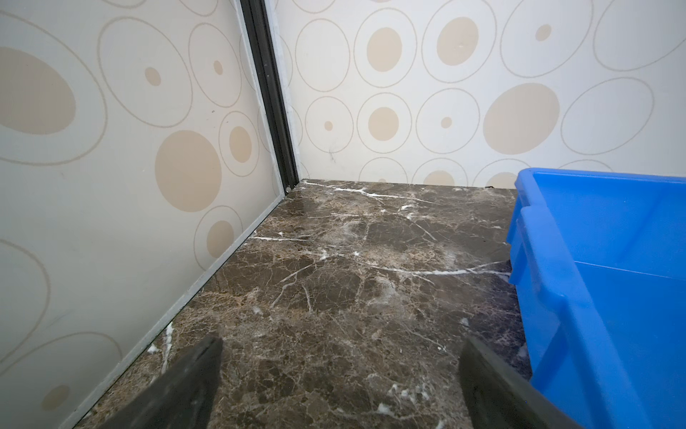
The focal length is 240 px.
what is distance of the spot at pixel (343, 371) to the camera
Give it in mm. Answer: The camera is 200 mm from the spot at pixel (343, 371).
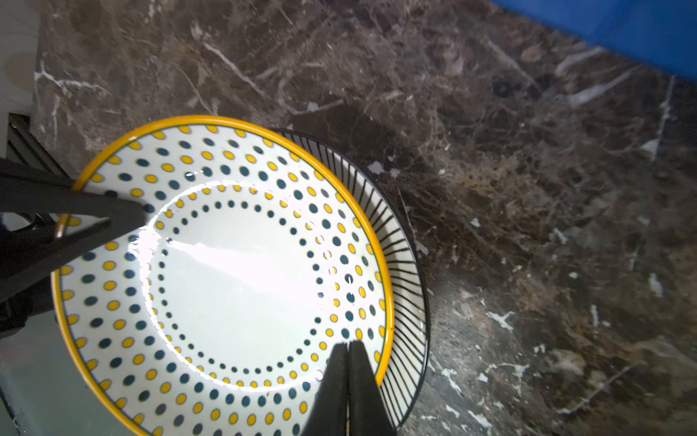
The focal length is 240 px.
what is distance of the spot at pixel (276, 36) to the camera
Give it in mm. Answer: The camera is 183 mm from the spot at pixel (276, 36).
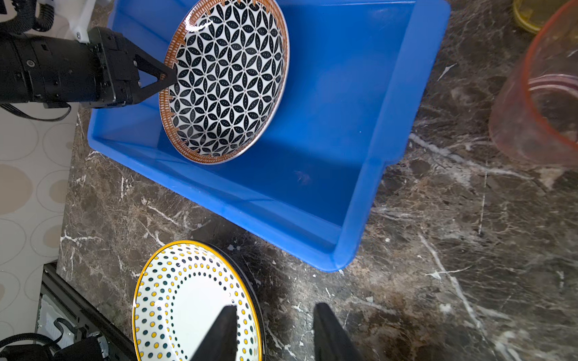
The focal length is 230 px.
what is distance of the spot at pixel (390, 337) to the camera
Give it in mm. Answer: The camera is 222 mm from the spot at pixel (390, 337).
